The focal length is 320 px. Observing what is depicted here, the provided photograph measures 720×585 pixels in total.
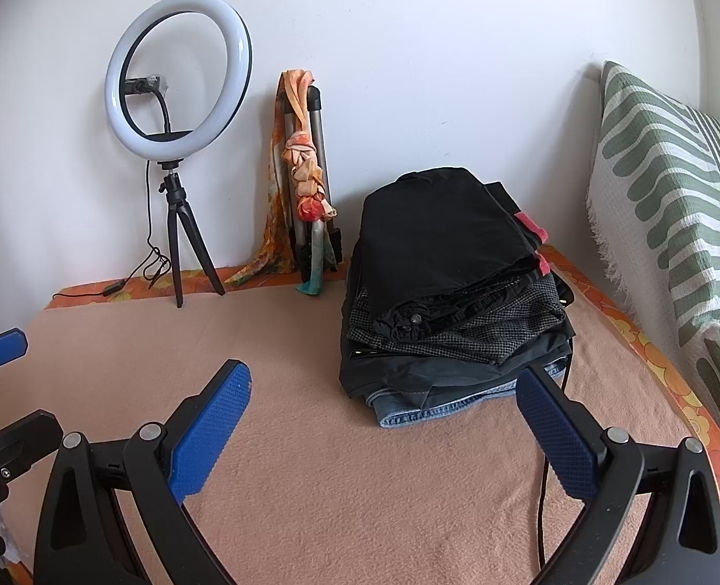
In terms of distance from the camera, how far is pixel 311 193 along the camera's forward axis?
0.416 meters

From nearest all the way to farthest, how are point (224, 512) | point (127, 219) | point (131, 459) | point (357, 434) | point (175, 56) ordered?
point (131, 459) < point (224, 512) < point (357, 434) < point (175, 56) < point (127, 219)

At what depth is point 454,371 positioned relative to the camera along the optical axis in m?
0.287

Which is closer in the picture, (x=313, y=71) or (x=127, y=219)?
(x=313, y=71)

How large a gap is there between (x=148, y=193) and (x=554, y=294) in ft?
2.116

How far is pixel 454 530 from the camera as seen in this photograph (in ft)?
0.683

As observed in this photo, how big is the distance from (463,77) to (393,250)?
345 mm

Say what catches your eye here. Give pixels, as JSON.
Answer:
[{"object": "black cable", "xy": [540, 513]}, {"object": "green striped pillow", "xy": [691, 216]}]

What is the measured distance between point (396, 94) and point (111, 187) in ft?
1.792

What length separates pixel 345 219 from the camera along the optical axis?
547 millimetres

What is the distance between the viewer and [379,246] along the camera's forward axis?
1.099 feet

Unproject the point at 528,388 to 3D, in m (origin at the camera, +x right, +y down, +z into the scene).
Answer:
(0.059, 0.035, 0.100)

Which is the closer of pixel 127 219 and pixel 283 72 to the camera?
pixel 283 72

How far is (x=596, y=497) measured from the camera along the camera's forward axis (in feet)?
0.149

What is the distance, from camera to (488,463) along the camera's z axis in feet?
0.848

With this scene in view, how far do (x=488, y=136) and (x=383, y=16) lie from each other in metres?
0.272

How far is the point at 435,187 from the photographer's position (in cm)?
42.3

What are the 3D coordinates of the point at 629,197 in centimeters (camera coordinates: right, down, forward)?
(45.3, -15.7, 38.8)
